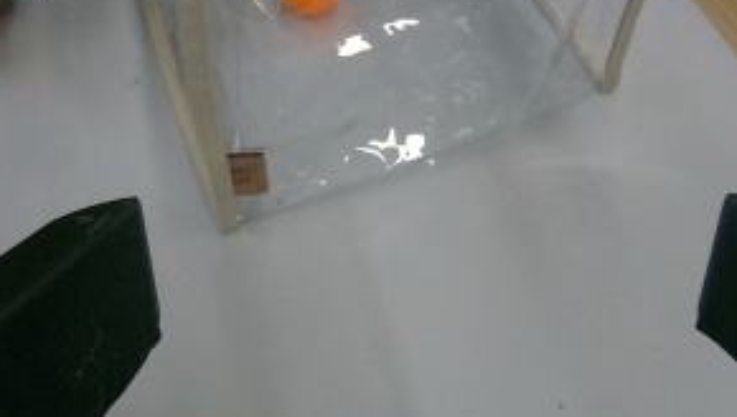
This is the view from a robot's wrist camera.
Prompt: Depth to the spot at pixel (697, 235), please.
Response: Seen from the camera, the spot at pixel (697, 235) lies at a depth of 0.295 m.

Prompt: Range to the spot at pixel (189, 69)?
Response: By my estimate, the spot at pixel (189, 69) is 0.216 m from the camera.

Prompt: Is the camera closer to the spot at pixel (499, 34) than to the spot at pixel (420, 278)? Return a boolean.
Response: False

Prompt: Work out how far the spot at pixel (3, 176) is from the camera's viewpoint.
Response: The photo places the spot at pixel (3, 176) at a depth of 0.326 m.

Prompt: In this picture, how far from the camera is the spot at pixel (395, 191)?
Response: The camera is separated from the spot at pixel (395, 191) by 0.313 m.

